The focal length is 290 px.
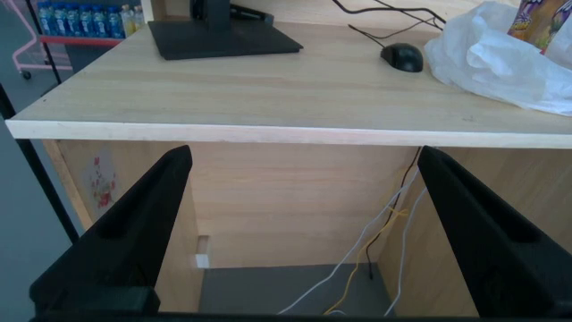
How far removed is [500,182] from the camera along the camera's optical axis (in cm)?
67.0

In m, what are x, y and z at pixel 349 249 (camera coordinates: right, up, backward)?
(0.269, -0.341, -1.212)

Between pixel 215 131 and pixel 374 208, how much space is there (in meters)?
0.898

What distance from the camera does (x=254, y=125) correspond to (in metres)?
0.293

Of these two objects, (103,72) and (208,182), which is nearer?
(103,72)

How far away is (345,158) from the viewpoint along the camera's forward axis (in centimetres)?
91.9

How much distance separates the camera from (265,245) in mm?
1149

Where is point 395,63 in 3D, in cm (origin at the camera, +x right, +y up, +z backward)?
(18.1, 17.1, -47.0)

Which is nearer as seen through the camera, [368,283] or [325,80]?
[325,80]

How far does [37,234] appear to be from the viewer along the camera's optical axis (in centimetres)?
115.4

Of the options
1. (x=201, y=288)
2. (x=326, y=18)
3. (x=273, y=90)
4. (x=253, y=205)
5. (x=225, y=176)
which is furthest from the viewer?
(x=201, y=288)

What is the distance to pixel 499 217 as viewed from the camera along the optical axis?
0.091 m

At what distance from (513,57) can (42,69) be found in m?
2.257

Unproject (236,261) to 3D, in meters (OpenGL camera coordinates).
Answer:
(-0.197, -0.384, -1.196)

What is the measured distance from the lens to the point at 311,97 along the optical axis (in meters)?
0.358

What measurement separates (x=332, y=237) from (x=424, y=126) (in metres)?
0.891

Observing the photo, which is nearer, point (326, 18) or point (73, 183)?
point (73, 183)

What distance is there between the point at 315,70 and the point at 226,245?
0.867m

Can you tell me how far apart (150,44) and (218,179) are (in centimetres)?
50.1

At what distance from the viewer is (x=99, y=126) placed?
27.7cm

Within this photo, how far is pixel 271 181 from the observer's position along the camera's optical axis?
942 mm

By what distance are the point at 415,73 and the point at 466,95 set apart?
0.086 metres

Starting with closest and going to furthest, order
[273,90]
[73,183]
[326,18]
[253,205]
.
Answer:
[73,183] → [273,90] → [326,18] → [253,205]
